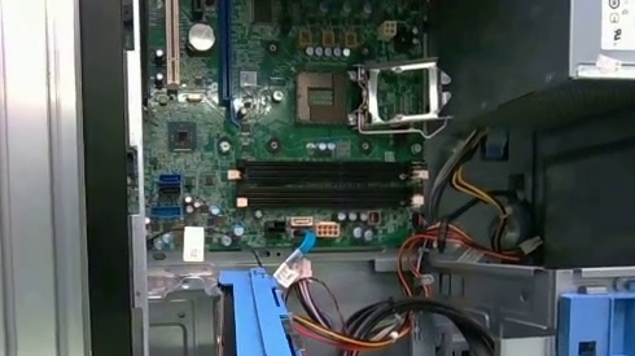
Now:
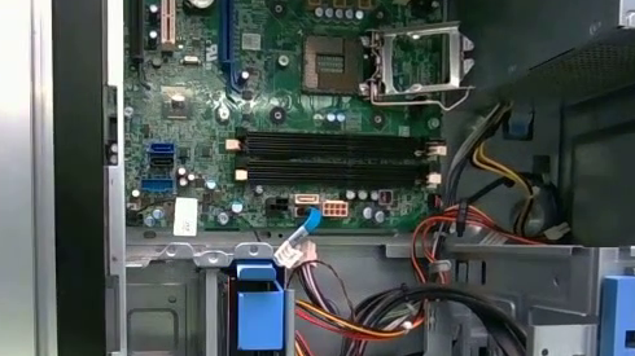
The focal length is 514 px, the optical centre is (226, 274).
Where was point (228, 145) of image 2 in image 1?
[230, 175]
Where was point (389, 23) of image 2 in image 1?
[374, 59]
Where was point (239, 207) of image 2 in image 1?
[240, 230]
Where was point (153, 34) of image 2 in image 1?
[159, 76]
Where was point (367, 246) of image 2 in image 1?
[358, 261]
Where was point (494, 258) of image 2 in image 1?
[470, 274]
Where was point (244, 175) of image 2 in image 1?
[244, 202]
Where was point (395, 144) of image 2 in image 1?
[382, 169]
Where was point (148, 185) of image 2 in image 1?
[157, 213]
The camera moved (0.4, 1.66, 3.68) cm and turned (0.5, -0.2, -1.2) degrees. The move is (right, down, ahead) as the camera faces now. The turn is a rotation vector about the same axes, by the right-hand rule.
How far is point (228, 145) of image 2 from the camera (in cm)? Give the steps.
Match in image 1: (230, 175)
Lens distortion: small
With the camera's turn undone = (230, 175) rotated by (-0.5, 0.2, 1.2) degrees = (234, 180)
Disparity in y = 180 - 145 = 35 px
Pixels from centre = 180 - 274 = -94 px
Depth = (focal length · move down - pixels from centre · move ahead) / disparity = (514 · 1.66 - (-94) · 3.68) / 35 = (853.24 - (-345.92)) / 35 = 1199.16 / 35 = 34.3 cm
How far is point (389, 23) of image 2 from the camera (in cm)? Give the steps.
Match in image 1: (374, 59)
Lens distortion: small
With the camera's turn undone = (374, 59) rotated by (-0.5, 0.2, 1.2) degrees = (380, 67)
Disparity in y = 67 - 23 = 44 px
Pixels from centre = 67 - 274 = -207 px
Depth = (focal length · move down - pixels from centre · move ahead) / disparity = (514 · 1.66 - (-207) · 3.68) / 44 = (853.24 - (-761.76)) / 44 = 1615 / 44 = 36.7 cm
